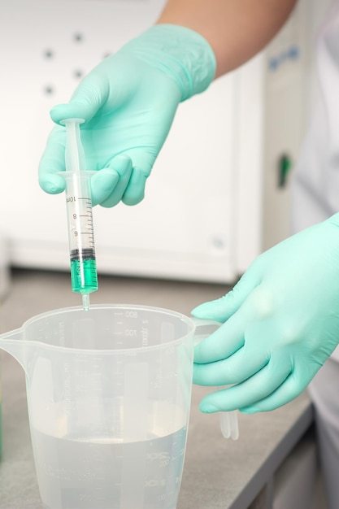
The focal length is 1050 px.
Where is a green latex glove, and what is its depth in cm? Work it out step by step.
Location: (128, 110)
Edge pixels: (58, 192), (192, 31)
Apparent size = sqrt((192 - 58)^2 + (192 - 31)^2) = 209 px
True size ≈ 15.2 cm
Depth = focal length * true size / apparent size = 1050 * 15.2 / 209 = 76.4 cm
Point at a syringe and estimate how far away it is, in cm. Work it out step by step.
Location: (80, 215)
Edge pixels: (71, 119), (86, 309)
Apparent size = sqrt((86 - 71)^2 + (309 - 119)^2) = 191 px
True size ≈ 11.7 cm
Depth = focal length * true size / apparent size = 1050 * 11.7 / 191 = 64.3 cm
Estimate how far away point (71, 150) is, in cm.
64.1
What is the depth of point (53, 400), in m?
0.57
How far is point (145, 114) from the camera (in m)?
0.76
